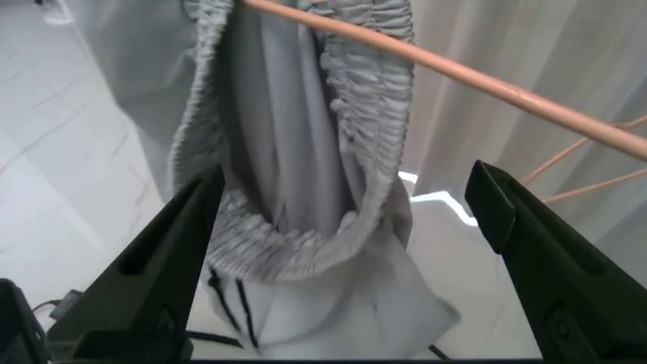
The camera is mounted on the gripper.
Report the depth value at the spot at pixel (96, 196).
1389 mm
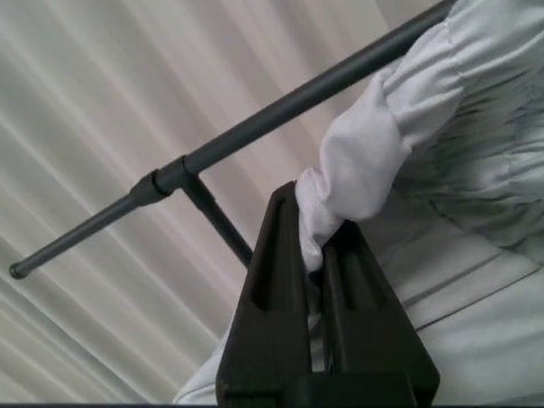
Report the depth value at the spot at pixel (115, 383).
1860 mm
